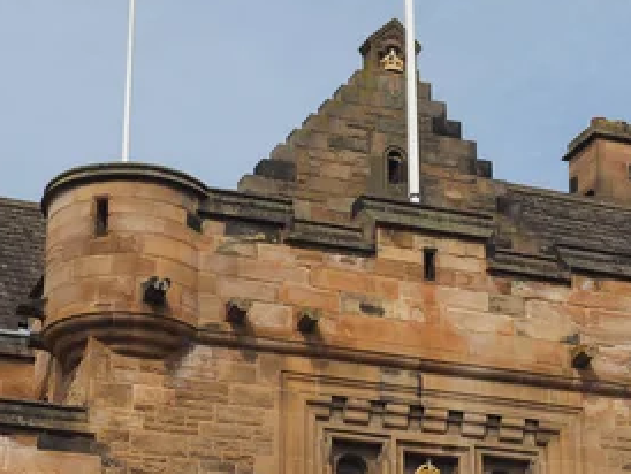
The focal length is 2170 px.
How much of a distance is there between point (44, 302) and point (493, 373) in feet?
16.6

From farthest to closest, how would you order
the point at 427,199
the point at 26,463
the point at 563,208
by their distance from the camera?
the point at 563,208, the point at 427,199, the point at 26,463

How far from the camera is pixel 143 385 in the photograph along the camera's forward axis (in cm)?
2283

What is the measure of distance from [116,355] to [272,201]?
2608 mm

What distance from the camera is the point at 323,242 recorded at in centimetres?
2399

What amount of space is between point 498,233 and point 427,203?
3.04ft

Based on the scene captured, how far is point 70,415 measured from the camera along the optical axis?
22399 mm

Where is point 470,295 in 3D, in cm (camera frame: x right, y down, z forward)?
(176, 66, 2445)

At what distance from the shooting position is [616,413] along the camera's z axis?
2465 centimetres

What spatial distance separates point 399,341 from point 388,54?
501cm

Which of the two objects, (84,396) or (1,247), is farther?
(1,247)

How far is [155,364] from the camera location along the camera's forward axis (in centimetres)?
2297

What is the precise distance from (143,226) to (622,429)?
19.6ft

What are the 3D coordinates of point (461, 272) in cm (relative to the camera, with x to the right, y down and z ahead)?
(166, 40, 2451)

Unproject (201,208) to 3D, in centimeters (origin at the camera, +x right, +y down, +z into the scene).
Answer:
(-124, -31, 2373)

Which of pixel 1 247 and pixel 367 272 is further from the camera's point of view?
pixel 1 247

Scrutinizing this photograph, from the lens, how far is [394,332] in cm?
2396

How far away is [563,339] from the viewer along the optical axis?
24.7 metres

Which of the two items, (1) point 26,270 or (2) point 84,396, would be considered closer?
(2) point 84,396

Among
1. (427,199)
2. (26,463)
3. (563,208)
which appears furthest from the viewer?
(563,208)

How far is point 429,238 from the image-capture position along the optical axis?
2452cm

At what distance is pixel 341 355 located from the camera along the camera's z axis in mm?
23703

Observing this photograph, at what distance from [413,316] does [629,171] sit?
1165cm
